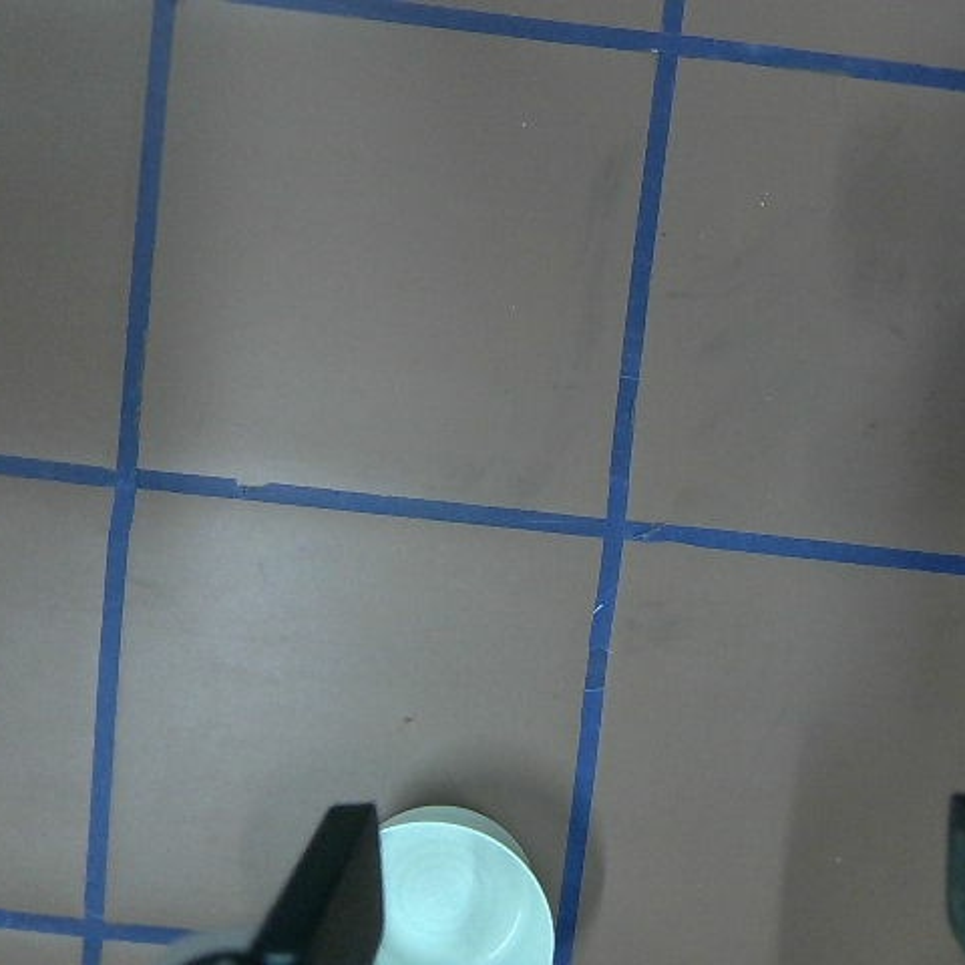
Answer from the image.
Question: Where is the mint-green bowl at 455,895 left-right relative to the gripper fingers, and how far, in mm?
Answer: left 83

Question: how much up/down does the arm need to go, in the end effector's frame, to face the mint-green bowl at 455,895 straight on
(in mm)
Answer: down 194

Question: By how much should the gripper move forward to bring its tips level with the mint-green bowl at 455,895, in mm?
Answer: 309

